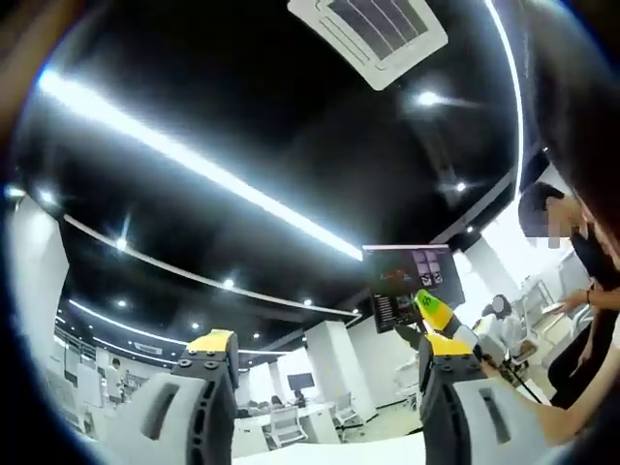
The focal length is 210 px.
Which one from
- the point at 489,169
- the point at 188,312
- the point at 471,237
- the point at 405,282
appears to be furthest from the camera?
the point at 471,237

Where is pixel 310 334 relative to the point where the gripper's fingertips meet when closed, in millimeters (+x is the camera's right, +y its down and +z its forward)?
(-334, 2087, 4121)

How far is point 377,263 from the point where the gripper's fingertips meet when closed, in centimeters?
72.0

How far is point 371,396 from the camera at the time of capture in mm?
3569

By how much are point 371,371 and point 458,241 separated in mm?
3650

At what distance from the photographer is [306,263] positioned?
3088mm

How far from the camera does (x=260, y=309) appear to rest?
141.95 inches

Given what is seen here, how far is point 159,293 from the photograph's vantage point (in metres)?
2.563

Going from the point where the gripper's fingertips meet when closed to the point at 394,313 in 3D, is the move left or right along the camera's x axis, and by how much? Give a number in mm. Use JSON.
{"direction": "right", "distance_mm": 270}

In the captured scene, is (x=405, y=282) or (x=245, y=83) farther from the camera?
(x=245, y=83)

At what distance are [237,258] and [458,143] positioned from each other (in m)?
3.500

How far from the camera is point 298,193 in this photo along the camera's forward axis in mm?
2210

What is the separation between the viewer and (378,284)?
76.7 cm

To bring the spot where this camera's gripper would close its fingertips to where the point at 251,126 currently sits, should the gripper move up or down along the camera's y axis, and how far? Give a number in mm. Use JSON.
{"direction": "up", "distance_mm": 1048}

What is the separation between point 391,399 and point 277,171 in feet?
15.718

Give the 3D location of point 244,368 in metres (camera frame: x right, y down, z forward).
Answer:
(-2.336, 3.727, 4.720)

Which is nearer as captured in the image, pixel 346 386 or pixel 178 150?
pixel 178 150

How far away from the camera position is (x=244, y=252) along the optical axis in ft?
8.457

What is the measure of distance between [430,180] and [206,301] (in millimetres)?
4158

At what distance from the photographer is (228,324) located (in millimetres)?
3701

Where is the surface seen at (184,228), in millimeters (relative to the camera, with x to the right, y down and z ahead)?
(-1677, -135, 2015)

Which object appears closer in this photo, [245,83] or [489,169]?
[245,83]

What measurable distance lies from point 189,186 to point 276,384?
555.1 cm

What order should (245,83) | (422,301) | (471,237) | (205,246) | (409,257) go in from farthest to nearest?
(471,237), (205,246), (245,83), (409,257), (422,301)

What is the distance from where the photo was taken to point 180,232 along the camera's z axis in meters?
2.032

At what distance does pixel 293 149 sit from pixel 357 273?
8.307 ft

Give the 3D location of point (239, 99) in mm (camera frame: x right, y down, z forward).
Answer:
(-715, -1168, 1301)
